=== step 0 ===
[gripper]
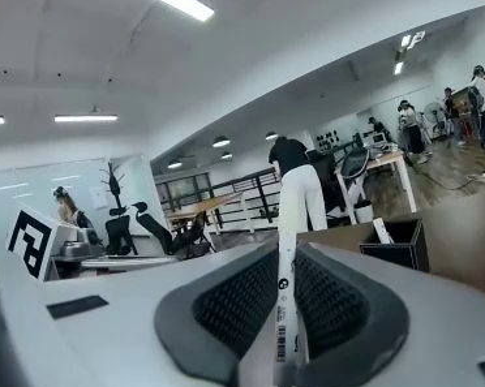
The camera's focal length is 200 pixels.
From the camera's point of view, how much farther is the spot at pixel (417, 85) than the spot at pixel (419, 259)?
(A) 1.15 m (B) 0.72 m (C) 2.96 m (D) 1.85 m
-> C
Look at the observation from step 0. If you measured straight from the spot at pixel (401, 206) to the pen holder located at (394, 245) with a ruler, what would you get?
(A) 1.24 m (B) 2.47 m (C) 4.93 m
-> B
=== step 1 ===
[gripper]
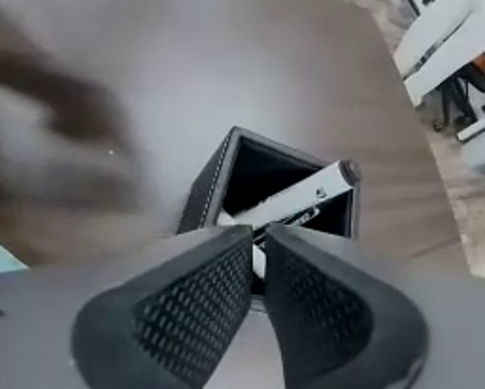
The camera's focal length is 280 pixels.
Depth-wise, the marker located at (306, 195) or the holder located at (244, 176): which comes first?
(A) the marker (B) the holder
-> A
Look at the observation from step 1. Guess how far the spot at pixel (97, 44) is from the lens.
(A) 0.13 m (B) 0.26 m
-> B
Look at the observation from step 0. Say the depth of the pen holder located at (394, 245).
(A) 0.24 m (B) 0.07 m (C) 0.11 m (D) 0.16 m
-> A
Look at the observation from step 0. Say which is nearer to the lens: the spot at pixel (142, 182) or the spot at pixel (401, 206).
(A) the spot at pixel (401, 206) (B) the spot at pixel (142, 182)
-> A
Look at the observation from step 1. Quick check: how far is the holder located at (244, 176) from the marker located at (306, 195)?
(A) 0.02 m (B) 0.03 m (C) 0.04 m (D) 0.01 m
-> C
